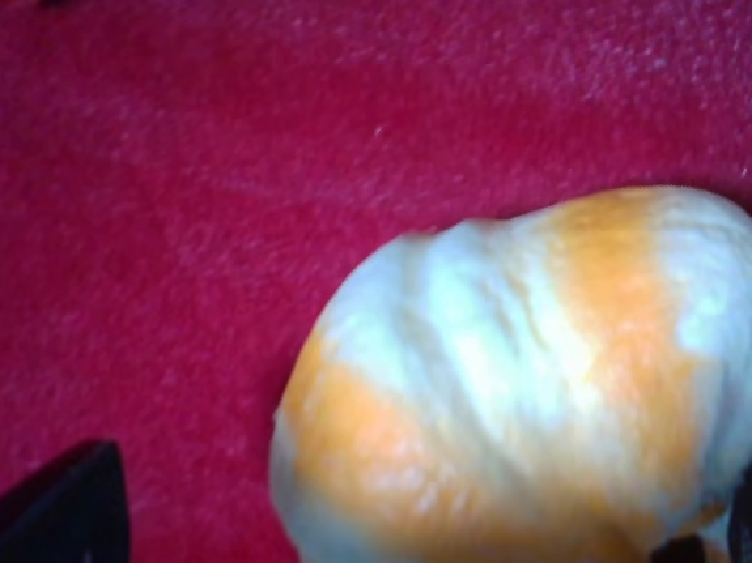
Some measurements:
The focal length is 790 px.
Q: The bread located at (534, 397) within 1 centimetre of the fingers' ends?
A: no
